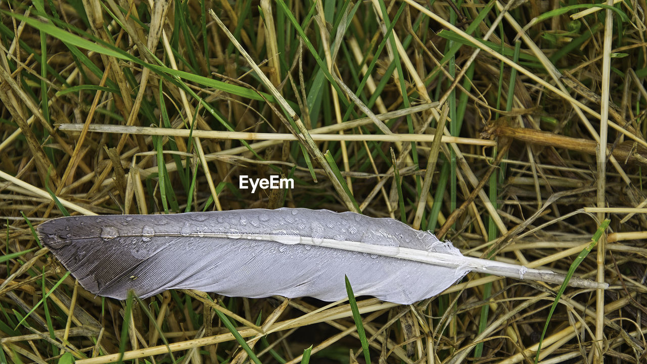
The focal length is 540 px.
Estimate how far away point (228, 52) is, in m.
0.164
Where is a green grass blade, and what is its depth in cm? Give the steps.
Location: (568, 278)
Edges: (534, 363), (605, 219)
Apparent size = sqrt((605 - 534)^2 + (363 - 219)^2) = 161 px
Actual size ≈ 4.3 cm
Depth = focal length * actual size / apparent size = 540 * 4.3 / 161 = 14.4 cm
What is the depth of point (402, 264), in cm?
14.9
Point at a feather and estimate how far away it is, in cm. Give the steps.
Location: (263, 255)
Edges: (41, 239), (596, 285)
Apparent size = sqrt((596 - 41)^2 + (285 - 239)^2) = 557 px
Actual size ≈ 14.8 cm
Depth = focal length * actual size / apparent size = 540 * 14.8 / 557 = 14.3 cm
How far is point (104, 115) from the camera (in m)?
0.167
